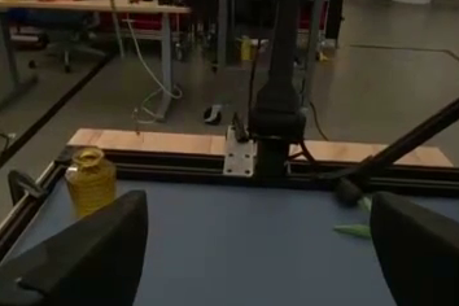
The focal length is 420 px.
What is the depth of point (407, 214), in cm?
8.9
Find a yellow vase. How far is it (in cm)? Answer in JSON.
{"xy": [90, 179], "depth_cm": 59.1}
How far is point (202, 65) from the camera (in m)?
3.89
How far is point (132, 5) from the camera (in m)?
2.62
